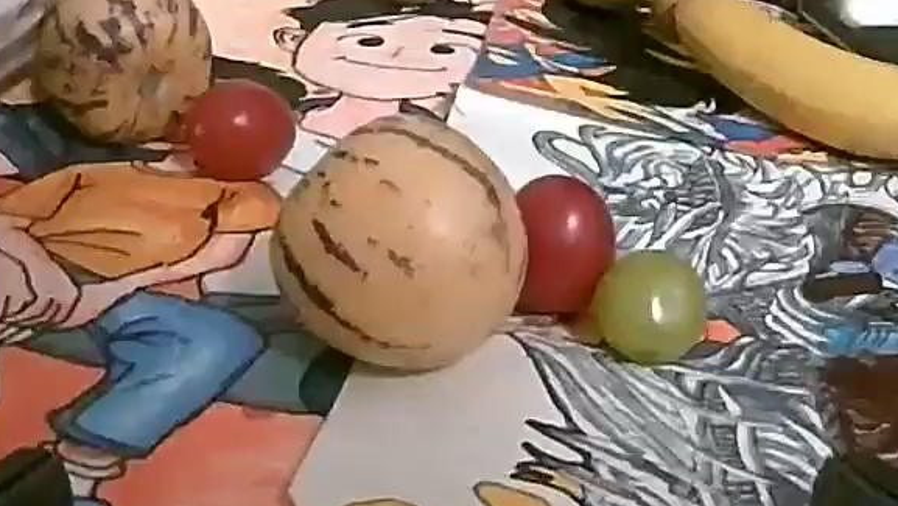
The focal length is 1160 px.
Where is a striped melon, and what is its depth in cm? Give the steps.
Position in the image: (397, 242)
Edge pixels: (312, 334), (496, 166)
Apparent size = sqrt((496 - 312)**2 + (334 - 166)**2) = 249 px
Physical size ~ 5.1 cm
Distance = focal length * physical size / apparent size = 1160 * 5.1 / 249 = 23.8 cm
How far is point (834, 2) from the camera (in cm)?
51.1
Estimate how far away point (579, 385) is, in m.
0.250
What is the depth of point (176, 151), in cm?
34.3
